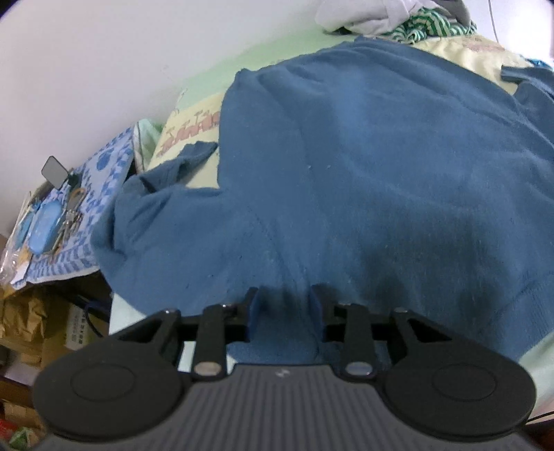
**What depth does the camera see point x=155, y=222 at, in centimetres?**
25.3 centimetres from the camera.

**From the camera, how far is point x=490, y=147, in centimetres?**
It's roughly 17.9 centimetres from the lens.

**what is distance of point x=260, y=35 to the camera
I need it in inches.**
That's 21.3 inches.

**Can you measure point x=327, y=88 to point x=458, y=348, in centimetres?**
Just about 33.7 centimetres.

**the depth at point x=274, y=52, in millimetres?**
Close to 509 millimetres.

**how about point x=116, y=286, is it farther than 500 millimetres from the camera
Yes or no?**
No

